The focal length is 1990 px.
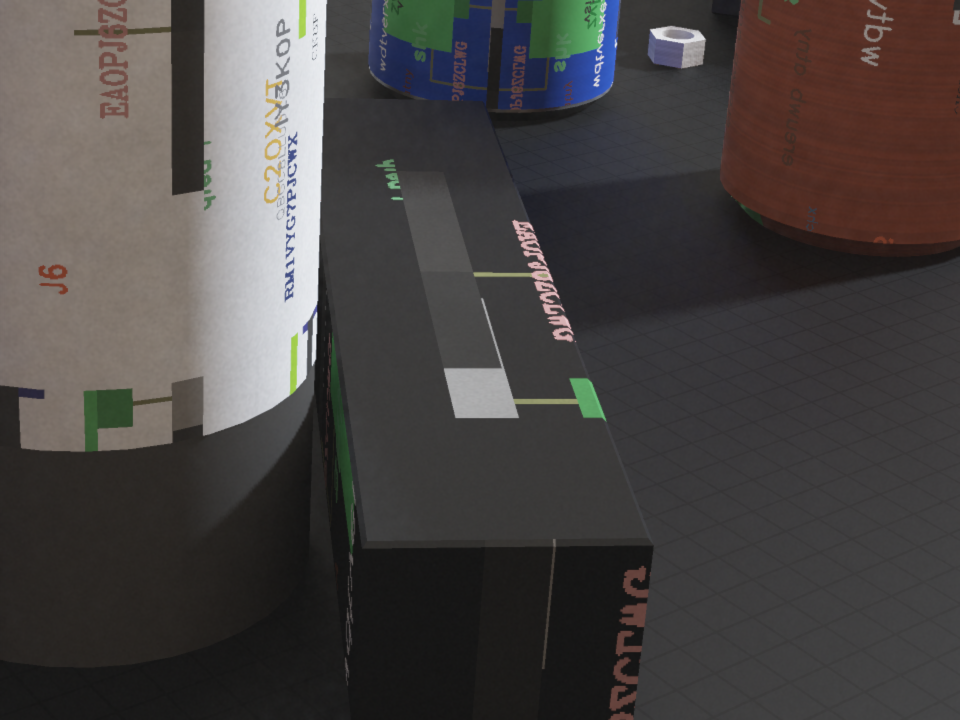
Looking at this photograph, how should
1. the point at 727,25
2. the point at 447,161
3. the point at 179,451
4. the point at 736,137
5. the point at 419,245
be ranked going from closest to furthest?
the point at 179,451
the point at 419,245
the point at 447,161
the point at 736,137
the point at 727,25

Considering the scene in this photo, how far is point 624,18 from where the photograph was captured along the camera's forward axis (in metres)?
0.679

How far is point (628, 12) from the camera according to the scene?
686 millimetres

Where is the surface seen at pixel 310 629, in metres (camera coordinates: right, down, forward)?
(-0.029, 0.046, 0.337)

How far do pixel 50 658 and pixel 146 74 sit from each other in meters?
0.100

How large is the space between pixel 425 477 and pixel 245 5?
78 millimetres

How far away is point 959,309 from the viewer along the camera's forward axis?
0.475m

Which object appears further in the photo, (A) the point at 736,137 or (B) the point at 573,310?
(A) the point at 736,137

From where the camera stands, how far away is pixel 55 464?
30.6cm

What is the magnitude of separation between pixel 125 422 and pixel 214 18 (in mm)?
64

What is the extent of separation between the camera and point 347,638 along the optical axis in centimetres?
32.2

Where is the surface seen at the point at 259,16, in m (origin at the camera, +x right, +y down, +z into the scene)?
(-0.032, -0.050, 0.290)

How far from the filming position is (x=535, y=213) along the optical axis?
514 mm

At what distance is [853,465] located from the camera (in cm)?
40.2

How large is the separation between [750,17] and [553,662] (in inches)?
9.43

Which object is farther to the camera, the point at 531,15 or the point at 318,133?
the point at 531,15

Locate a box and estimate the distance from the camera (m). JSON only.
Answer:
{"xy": [463, 438], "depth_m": 0.324}

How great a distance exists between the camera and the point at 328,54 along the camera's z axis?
622 mm
